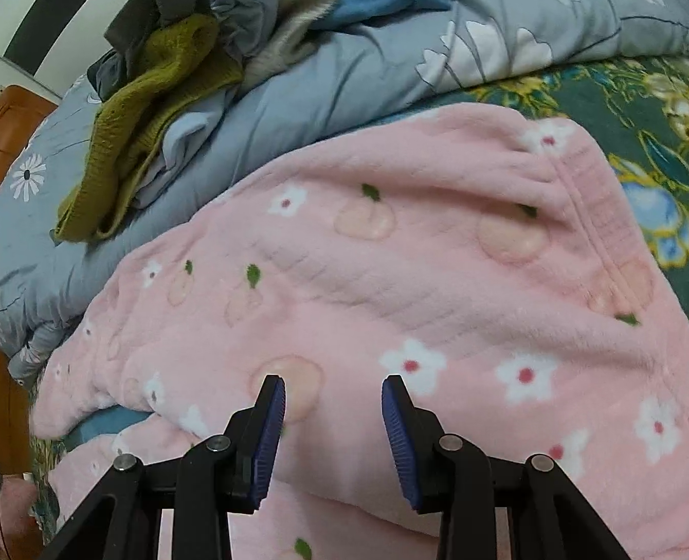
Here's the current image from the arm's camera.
- Is it the case that point column 542, row 368 lies farther from the camera than point column 241, row 267? Answer in JSON.
- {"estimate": false}
- Relative to the camera, is point column 533, row 438 farther off than point column 510, row 360? Answer in JSON.
- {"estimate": false}
- Is the gap between the camera and point column 127, row 429 smaller than 6.7 in? Answer in JSON.
- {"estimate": false}
- What's the depth to point column 156, row 143, in inches? Answer in JSON.
- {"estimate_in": 9.4}
- Estimate depth: point column 198, row 121. Give it in inches. Answer in JSON.
- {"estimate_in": 9.5}
- Based on this photo, what's the distance between point column 510, row 360 and point column 241, row 267, in inches? Answer in JSON.
- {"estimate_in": 7.3}
- Q: distance between point column 533, row 438 and point column 156, row 143, in inches? Answer in JSON.
- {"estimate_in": 13.8}
